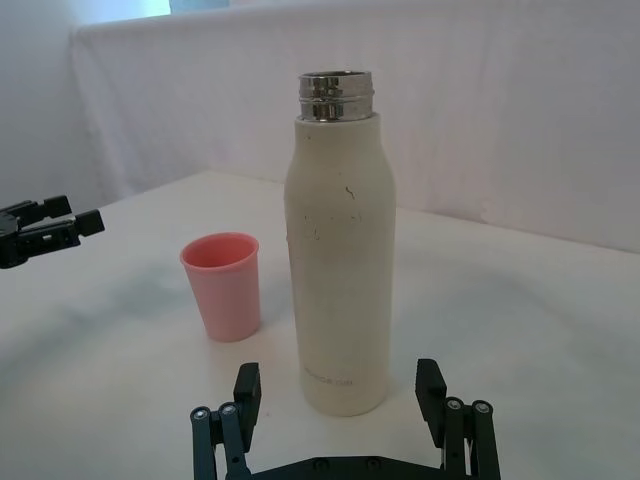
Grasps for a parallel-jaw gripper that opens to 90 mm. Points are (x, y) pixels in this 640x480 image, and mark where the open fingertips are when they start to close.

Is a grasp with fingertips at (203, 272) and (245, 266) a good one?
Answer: No

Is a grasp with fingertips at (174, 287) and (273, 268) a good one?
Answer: Yes

